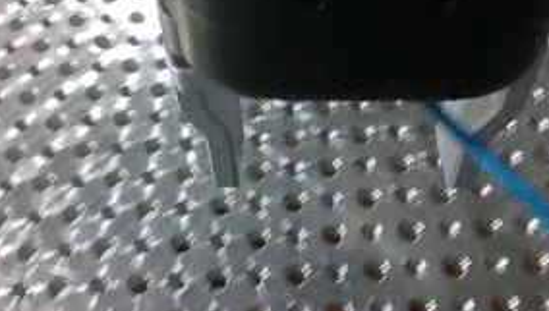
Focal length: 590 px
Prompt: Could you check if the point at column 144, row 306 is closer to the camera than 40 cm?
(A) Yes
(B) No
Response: (A) Yes

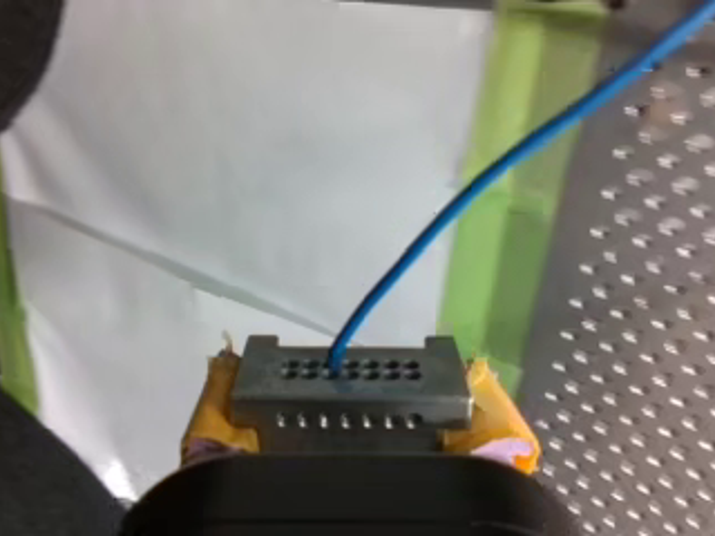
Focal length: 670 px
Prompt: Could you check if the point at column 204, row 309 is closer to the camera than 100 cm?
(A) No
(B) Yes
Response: (B) Yes

